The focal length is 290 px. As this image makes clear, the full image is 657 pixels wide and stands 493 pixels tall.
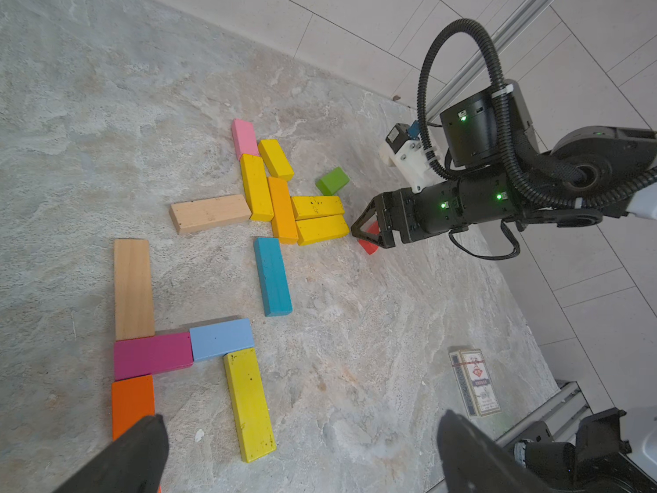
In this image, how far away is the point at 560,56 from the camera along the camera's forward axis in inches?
26.97

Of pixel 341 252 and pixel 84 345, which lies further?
pixel 341 252

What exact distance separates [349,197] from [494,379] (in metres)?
0.37

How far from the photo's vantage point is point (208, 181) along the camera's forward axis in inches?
13.64

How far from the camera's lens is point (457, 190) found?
0.35m

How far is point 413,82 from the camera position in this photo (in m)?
0.80

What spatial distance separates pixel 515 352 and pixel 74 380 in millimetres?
664

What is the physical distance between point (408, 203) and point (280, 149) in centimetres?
19.7

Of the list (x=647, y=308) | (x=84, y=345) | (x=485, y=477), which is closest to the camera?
(x=485, y=477)

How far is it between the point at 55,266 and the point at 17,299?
1.30 inches

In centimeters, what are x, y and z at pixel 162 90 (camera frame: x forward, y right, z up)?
(36.5, -21.3, 18.5)

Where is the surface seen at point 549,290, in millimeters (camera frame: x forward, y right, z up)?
(700, 491, -93)

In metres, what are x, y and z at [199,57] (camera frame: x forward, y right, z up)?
(0.430, -0.193, 0.260)

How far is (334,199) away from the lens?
446mm

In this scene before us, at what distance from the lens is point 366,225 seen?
1.536 ft

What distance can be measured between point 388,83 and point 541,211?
1.909ft

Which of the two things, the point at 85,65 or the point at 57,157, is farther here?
the point at 85,65

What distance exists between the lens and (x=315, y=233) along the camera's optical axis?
39.6 centimetres

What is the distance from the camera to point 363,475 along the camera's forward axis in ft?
0.98

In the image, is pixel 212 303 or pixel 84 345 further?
pixel 212 303

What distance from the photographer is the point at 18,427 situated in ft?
0.58

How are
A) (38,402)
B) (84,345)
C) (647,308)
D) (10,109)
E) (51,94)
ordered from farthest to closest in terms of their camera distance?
(647,308), (51,94), (10,109), (84,345), (38,402)

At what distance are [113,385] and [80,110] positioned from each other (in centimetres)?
26.5
